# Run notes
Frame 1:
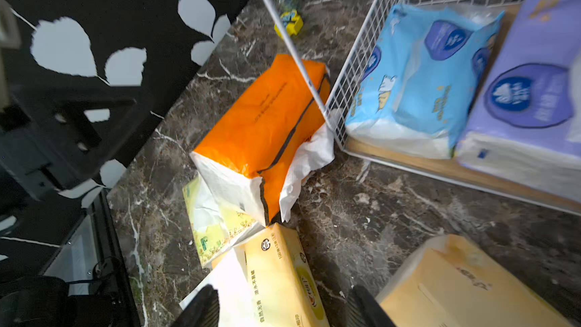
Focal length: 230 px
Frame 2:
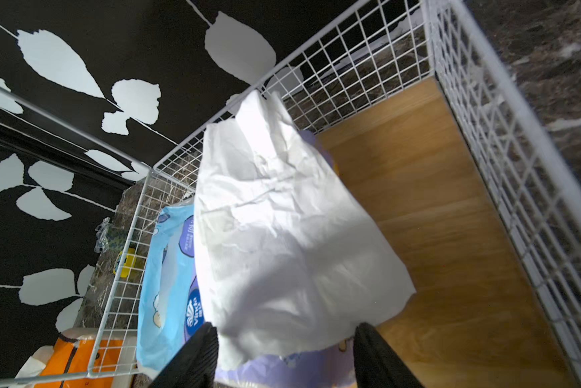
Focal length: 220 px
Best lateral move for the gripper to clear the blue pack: right.
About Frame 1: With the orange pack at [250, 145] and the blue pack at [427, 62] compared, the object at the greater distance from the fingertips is the blue pack.
